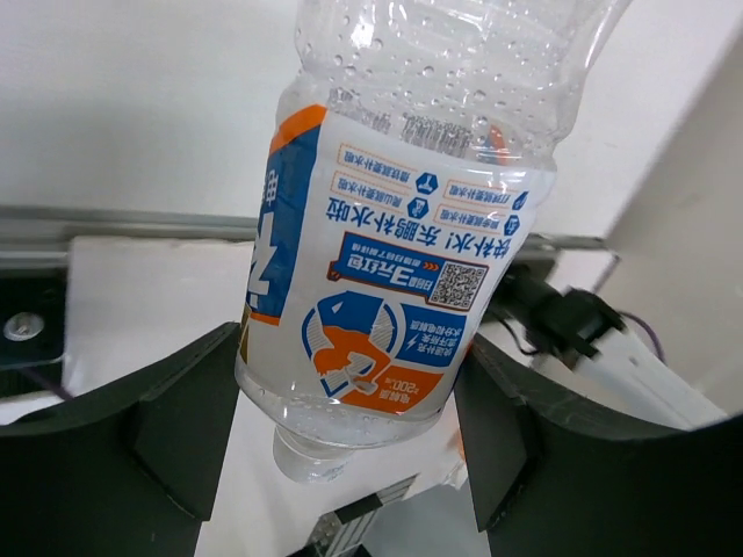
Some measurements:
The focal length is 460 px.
1. gripper aperture needed for the blue-white-orange label at (388, 240) (metres)? Answer in a sentence.
That'd be about 0.056 m.
2. What's the depth to the blue-white-orange label at (388, 240) (metres)? Tell me briefly.
Looks like 0.099 m.
